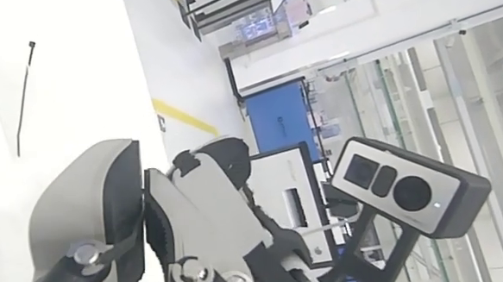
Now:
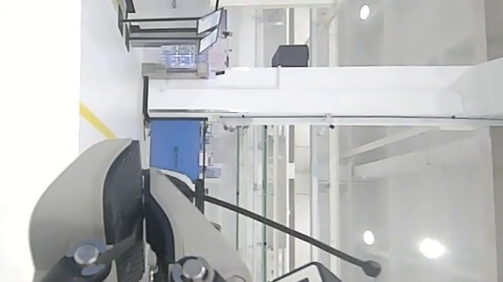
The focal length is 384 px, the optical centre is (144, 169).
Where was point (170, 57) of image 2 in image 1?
[245, 29]
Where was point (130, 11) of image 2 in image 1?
[191, 2]
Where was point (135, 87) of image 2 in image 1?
[218, 73]
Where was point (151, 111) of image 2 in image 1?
[242, 90]
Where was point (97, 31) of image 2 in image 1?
[164, 33]
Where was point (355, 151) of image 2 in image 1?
out of view
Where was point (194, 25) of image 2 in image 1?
out of view
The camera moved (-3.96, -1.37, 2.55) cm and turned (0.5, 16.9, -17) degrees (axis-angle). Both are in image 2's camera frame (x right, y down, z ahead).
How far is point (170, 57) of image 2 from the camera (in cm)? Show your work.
Same point in image 1: (245, 29)
Lens distortion: small
Without the rotation = (245, 29) rotated by (-0.5, -16.9, 17) degrees = (165, 57)
Shift in x = 165 - 170 = -5 px, too small to triangulate
Depth ≈ 438.8 cm
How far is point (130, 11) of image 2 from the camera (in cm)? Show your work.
Same point in image 1: (191, 2)
Lens distortion: small
Without the rotation = (191, 2) rotated by (-0.5, -16.9, 17) degrees = (125, 12)
Shift in x = 125 - 130 = -5 px, too small to triangulate
Depth ≈ 372.2 cm
